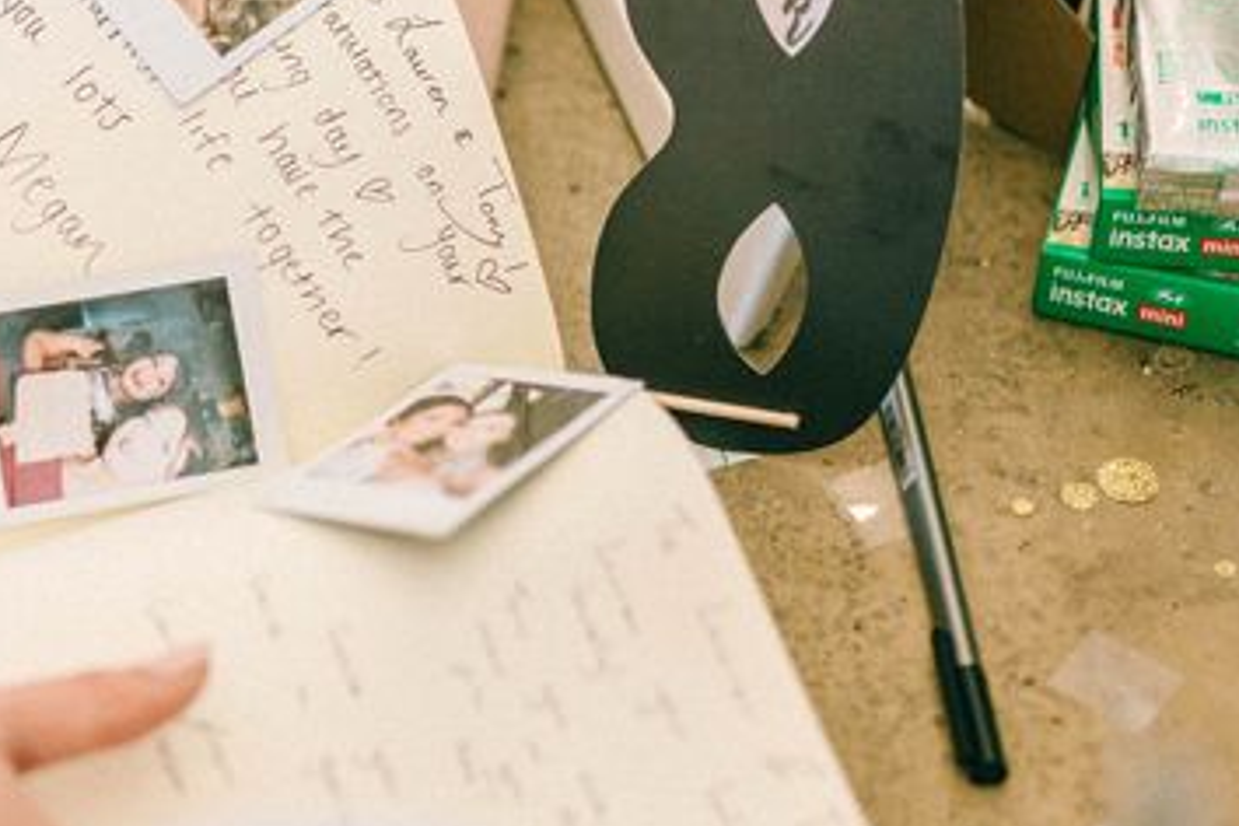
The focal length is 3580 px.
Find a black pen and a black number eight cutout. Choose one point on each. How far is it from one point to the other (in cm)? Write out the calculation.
Black pen: pixel (943, 593), depth ≈ 92.6 cm
Black number eight cutout: pixel (789, 106), depth ≈ 92.8 cm
Difference in the image plane ≈ 13.2 cm
Depth difference = 92.8 - 92.6 = 0.2 cm
Straight-line distance = sqrt(difference in the image plane^2 + depth difference^2) = sqrt(13.2^2 + 0.2^2) = 13.2 cm
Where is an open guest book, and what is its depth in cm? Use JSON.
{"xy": [257, 316], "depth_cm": 93.6}
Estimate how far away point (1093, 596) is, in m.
0.938
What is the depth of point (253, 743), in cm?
84.8
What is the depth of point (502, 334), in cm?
95.0
